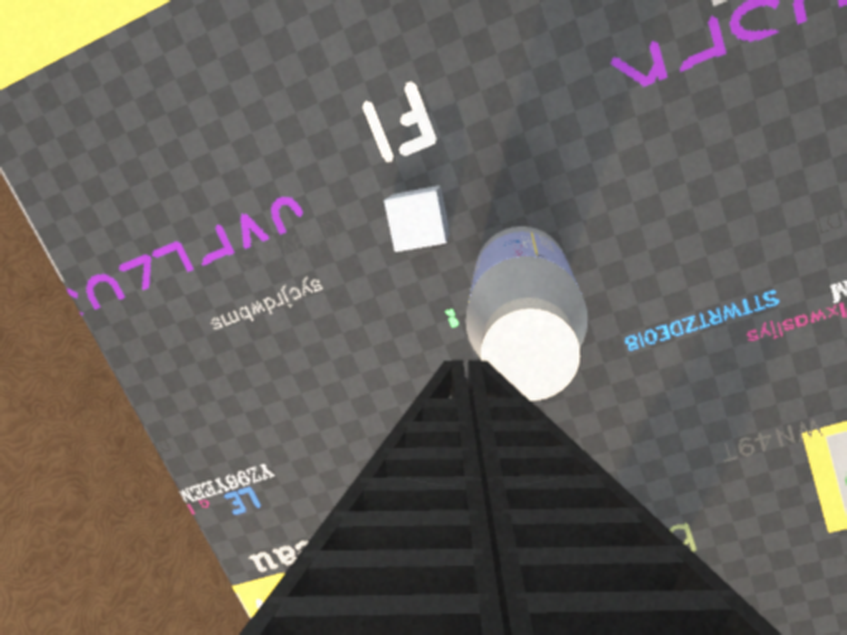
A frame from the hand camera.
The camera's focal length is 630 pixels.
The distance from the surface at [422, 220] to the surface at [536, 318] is 0.102 m.
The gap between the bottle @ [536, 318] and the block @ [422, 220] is 0.017 m.
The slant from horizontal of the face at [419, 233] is 0°.
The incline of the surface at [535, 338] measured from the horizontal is 0°.
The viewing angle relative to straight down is 19°.
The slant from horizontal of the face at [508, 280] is 69°.
